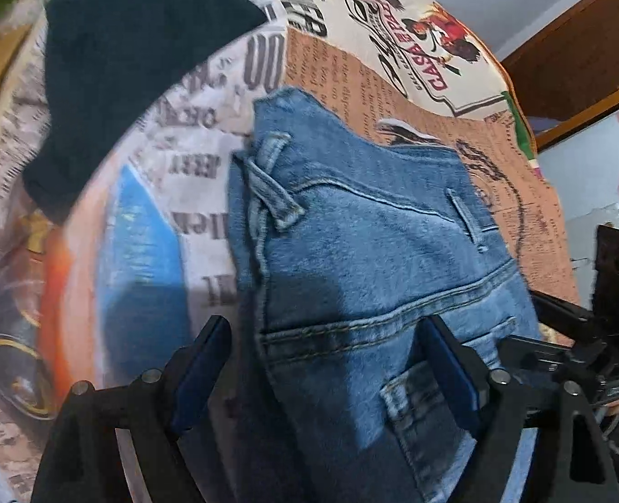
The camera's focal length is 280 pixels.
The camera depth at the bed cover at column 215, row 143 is 15 centimeters.
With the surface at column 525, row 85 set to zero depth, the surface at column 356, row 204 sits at -120 centimeters.
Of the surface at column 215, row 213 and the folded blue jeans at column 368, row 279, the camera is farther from the surface at column 215, row 213.
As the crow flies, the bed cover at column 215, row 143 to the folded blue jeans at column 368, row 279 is 12 centimeters.
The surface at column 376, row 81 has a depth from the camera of 24 centimeters.
